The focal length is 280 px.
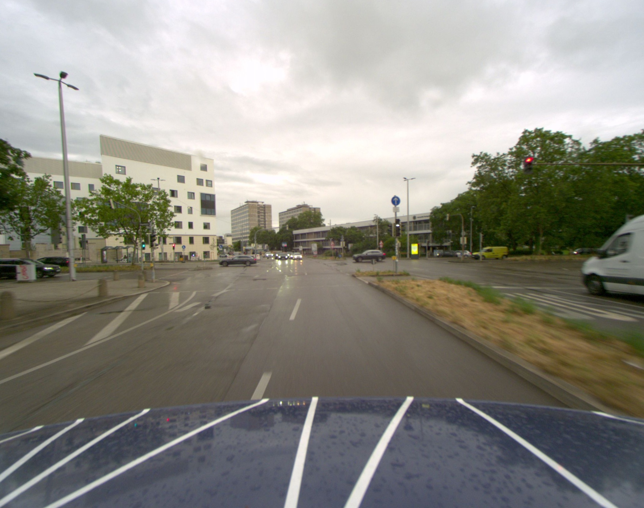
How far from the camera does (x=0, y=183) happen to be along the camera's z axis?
52.2ft

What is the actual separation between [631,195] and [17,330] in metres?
49.2

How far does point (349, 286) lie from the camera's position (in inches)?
538

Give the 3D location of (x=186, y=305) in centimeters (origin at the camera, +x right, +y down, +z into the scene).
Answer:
(-486, 185, 987)

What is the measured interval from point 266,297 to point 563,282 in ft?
49.2

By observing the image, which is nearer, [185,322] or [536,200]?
[185,322]

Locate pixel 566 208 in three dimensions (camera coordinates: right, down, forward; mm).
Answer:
(24912, -4664, 29389)

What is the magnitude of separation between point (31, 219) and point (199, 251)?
1725 inches

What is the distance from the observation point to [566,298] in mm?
10039

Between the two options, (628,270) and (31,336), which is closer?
(31,336)

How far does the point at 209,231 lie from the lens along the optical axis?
7281 centimetres

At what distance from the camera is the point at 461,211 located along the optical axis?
58.2 m

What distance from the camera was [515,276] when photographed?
18.2 metres

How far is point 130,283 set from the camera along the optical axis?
56.5ft

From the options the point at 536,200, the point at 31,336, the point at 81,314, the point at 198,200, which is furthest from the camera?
the point at 198,200

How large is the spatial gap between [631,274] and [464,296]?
447 centimetres

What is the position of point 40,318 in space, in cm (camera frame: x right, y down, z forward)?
(-768, 176, 746)

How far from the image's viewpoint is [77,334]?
20.9 ft

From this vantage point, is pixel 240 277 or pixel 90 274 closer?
pixel 240 277

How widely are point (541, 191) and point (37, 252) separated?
74.7 meters

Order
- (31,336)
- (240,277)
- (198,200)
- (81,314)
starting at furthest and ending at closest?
(198,200) > (240,277) > (81,314) > (31,336)

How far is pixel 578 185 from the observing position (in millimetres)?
32275

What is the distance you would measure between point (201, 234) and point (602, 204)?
72548 mm
